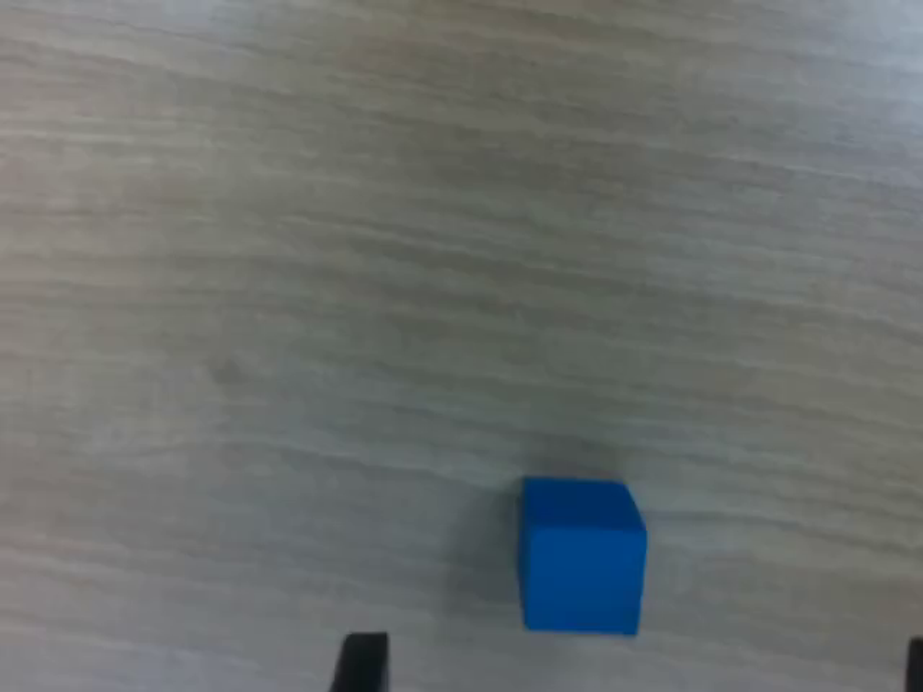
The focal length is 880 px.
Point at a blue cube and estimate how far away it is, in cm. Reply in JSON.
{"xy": [581, 526], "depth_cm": 18.6}
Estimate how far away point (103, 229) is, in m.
0.200
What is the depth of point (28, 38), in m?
0.189
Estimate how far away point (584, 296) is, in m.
0.203
